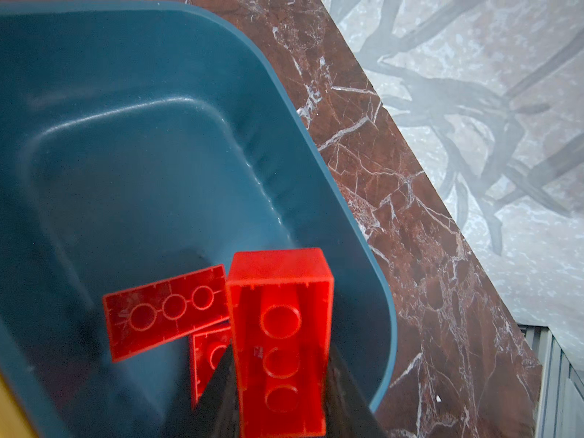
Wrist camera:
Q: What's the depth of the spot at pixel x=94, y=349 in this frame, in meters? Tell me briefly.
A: The camera is separated from the spot at pixel x=94, y=349 by 0.123 meters.
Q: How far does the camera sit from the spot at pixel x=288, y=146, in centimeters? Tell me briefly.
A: Looking through the camera, the spot at pixel x=288, y=146 is about 17.2 centimeters away.
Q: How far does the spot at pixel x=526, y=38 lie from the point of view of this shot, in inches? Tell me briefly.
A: The range from the camera to the spot at pixel x=526, y=38 is 10.9 inches.
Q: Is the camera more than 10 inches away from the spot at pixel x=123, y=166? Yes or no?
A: no
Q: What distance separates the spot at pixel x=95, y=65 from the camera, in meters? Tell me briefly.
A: In camera coordinates, the spot at pixel x=95, y=65 has a depth of 0.131 meters.
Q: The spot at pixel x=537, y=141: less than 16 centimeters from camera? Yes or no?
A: no
